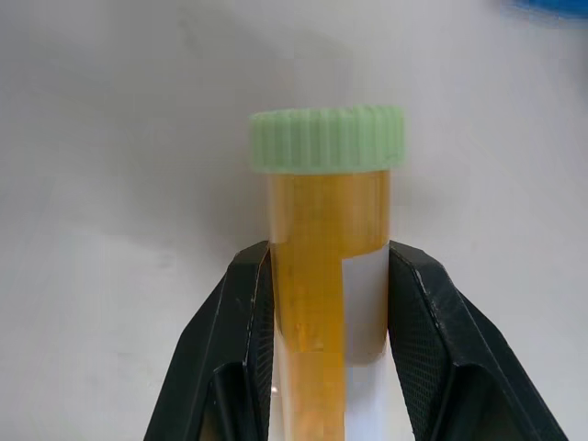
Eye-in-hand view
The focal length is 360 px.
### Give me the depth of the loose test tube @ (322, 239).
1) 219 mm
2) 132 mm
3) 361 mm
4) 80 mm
4

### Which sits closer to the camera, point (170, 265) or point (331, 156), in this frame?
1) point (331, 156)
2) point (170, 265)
1

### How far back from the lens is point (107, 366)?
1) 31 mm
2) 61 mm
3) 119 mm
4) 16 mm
3

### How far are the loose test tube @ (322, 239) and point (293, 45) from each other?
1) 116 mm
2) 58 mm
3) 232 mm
2

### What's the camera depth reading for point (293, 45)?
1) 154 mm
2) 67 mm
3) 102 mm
3

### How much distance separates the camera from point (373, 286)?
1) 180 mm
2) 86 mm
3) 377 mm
2

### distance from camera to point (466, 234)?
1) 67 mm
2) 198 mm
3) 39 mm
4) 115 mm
4

